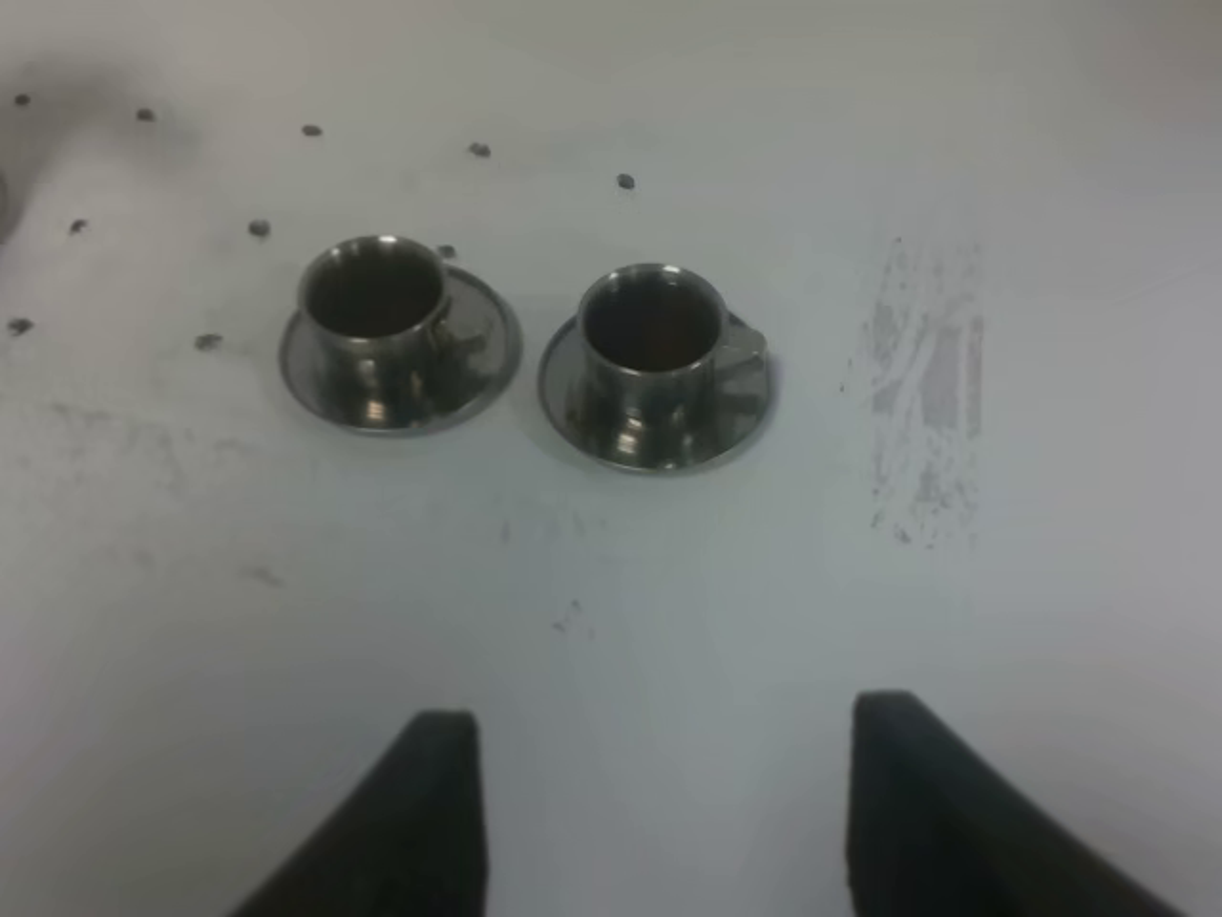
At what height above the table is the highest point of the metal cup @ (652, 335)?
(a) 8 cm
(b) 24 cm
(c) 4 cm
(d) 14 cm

c

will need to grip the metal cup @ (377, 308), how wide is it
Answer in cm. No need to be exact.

5 cm

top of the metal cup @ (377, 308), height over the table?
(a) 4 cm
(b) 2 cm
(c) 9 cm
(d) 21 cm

a

